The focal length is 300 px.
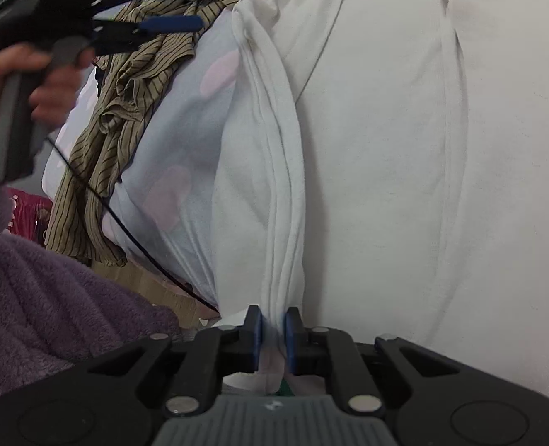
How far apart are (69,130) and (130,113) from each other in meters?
0.437

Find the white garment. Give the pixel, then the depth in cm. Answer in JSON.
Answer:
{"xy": [404, 178], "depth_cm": 17.7}

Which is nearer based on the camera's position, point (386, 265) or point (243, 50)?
point (386, 265)

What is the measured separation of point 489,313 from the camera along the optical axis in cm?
12.9

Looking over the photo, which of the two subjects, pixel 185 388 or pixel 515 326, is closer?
pixel 185 388

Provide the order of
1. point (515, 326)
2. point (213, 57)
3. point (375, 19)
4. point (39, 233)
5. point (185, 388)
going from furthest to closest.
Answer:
point (39, 233) > point (213, 57) > point (375, 19) > point (515, 326) > point (185, 388)

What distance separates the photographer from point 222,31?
1.180 ft

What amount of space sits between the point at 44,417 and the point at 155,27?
29.7 centimetres

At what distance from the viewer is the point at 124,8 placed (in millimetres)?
563

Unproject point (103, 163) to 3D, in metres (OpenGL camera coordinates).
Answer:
(-0.229, 0.082, -0.369)

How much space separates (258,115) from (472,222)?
0.140 m

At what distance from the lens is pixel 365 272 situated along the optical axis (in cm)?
17.4

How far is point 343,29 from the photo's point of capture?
0.805ft

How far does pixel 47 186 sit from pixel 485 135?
0.849m

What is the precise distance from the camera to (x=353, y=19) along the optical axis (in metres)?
0.244

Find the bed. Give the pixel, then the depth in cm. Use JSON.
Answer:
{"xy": [172, 136], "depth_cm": 32.7}

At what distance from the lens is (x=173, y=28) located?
0.781 feet

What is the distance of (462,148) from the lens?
0.527 ft

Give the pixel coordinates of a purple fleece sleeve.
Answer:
(44, 301)

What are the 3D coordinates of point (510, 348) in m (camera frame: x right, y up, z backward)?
(0.123, -0.063, -0.117)
